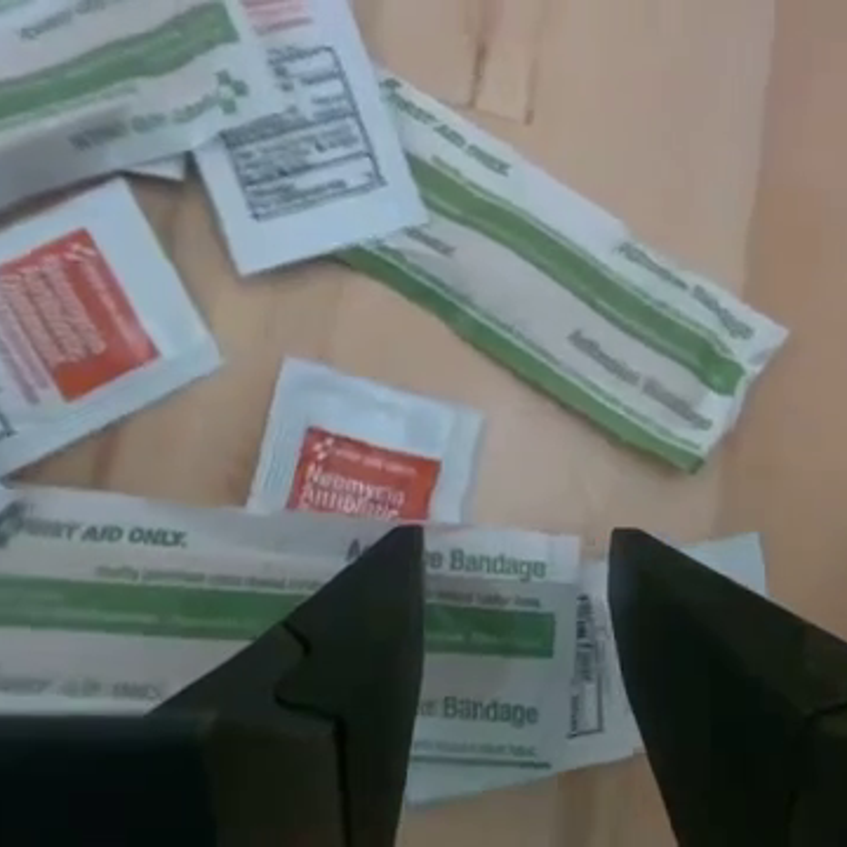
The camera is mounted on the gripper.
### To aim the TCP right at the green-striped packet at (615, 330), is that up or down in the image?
Up, toward the green-striped packet at (615, 330).

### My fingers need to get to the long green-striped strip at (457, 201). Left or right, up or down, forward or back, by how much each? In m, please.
Approximately 0.009 m left, 0.046 m up and 0.038 m forward.

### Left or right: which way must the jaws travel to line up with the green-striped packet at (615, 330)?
Easy: right.

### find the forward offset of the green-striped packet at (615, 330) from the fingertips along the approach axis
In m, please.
Approximately 0.033 m.

